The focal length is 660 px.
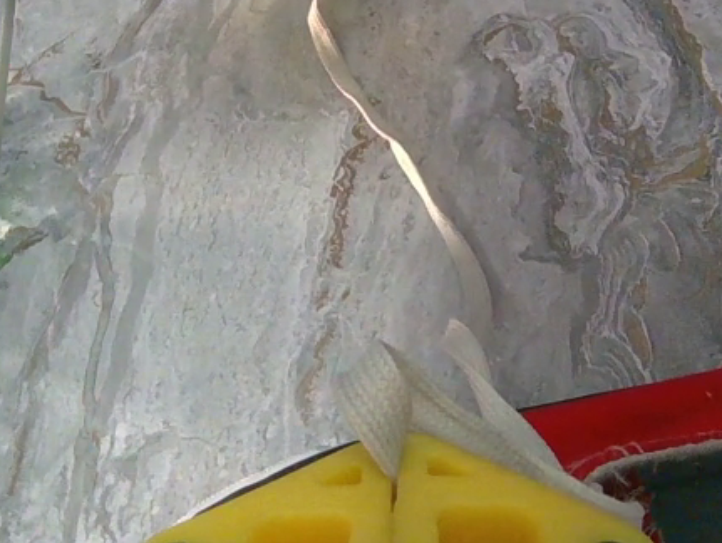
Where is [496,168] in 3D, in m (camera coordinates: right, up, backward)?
(0.046, 0.035, -0.220)

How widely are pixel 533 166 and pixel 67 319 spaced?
0.211 m

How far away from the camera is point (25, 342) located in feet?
0.992

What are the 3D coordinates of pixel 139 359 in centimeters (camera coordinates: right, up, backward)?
(-8.7, -3.5, -26.6)

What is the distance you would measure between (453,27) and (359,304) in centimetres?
11.5

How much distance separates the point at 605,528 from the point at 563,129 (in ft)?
0.552

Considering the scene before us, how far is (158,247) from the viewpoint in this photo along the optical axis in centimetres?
28.4

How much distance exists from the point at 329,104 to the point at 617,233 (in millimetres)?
130

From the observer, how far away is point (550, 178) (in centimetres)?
20.9

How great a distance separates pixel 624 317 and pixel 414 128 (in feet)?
0.341

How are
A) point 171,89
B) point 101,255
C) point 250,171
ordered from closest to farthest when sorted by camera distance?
point 250,171
point 101,255
point 171,89

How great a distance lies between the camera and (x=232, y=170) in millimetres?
280

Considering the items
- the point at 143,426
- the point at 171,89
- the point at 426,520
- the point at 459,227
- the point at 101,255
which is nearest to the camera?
the point at 426,520

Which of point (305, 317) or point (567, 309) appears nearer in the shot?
point (567, 309)

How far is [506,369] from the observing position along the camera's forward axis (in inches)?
7.66

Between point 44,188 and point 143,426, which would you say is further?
point 44,188

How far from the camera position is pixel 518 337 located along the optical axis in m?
0.196

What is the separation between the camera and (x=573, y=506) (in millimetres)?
72

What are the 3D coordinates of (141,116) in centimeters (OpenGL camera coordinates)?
(-10.9, 7.7, -32.4)

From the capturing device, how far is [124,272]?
0.288 m

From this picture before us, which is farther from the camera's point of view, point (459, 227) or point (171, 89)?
point (171, 89)

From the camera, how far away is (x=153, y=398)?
0.837 ft

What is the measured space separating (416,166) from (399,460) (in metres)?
0.164
